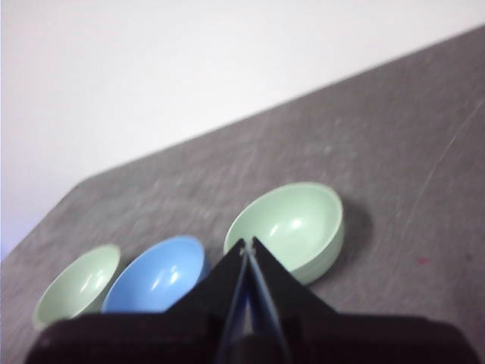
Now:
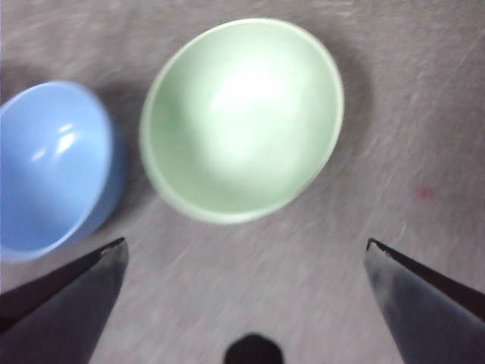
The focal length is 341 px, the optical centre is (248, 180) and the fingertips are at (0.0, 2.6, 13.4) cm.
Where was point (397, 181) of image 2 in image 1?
[401, 259]
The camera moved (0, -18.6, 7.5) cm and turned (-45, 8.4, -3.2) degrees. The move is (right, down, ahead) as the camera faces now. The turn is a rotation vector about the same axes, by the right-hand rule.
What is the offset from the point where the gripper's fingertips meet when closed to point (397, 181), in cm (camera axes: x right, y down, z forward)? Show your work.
Match in image 1: (401, 259)
Lens distortion: small
Without the rotation = (401, 259) rotated by (45, -8.4, 3.2) degrees = (361, -21)
Parallax in y = -21 − 181 = -202 px
Pixels from centre = -21 − 180 = -201 px
Depth = (focal length × move down − pixels from centre × move ahead) ÷ parallax = (341 × (-18.6) − (-201) × 7.5) ÷ (-202) = (-6342.6 − (-1507.5)) ÷ (-202) = -4835.1 ÷ (-202) = 23.9 cm
Right of the camera = (x − centre x) × depth ÷ focal length = (397 − 248) × 23.9 ÷ 341 = 10.4 cm
Down from the camera = (y − centre y) × depth ÷ focal length = (181 − 180) × 23.9 ÷ 341 = 0.1 cm
From the fingertips = (right, down, depth) − fingertips = (10.4, 0.1, 23.9) − (0.0, 2.6, 13.4) = (10.4, -2.5, 10.5) cm
Would closing now pinch that exact spot? no
